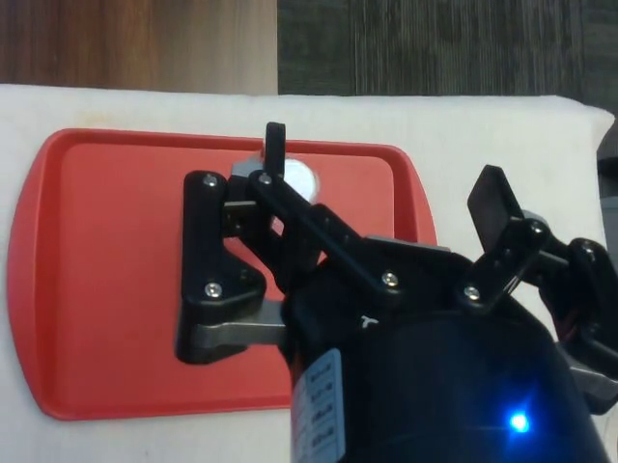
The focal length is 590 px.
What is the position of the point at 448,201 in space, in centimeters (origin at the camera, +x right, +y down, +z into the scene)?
(14.7, -4.4, 63.0)

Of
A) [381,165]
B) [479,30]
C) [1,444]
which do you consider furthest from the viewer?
[479,30]

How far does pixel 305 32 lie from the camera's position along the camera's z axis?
1.387 m

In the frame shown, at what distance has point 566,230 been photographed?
662 mm

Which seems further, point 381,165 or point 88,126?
point 381,165

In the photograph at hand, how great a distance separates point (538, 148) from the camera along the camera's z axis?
0.659 m

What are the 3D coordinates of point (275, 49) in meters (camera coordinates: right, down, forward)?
(-0.037, -0.204, 0.627)

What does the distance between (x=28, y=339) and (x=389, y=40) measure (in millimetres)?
1168

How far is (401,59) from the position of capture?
56.46 inches

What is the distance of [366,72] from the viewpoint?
4.632 ft

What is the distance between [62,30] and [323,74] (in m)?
0.864

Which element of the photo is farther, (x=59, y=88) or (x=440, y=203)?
(x=440, y=203)

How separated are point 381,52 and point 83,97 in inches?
39.45

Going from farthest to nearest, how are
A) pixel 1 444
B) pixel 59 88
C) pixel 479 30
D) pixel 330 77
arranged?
pixel 479 30 → pixel 330 77 → pixel 59 88 → pixel 1 444

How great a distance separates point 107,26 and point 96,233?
0.710ft

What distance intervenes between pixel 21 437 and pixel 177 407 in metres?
0.135

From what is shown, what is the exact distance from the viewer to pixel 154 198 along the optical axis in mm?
561

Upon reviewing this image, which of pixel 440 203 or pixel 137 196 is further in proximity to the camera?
pixel 440 203

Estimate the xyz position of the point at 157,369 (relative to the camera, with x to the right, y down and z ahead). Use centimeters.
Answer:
(-14.3, 12.0, 55.0)

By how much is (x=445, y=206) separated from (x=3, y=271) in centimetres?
43.4

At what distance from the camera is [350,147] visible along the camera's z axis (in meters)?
0.592

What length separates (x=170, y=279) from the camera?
55.9cm

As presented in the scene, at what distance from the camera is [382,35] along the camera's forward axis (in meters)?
1.428
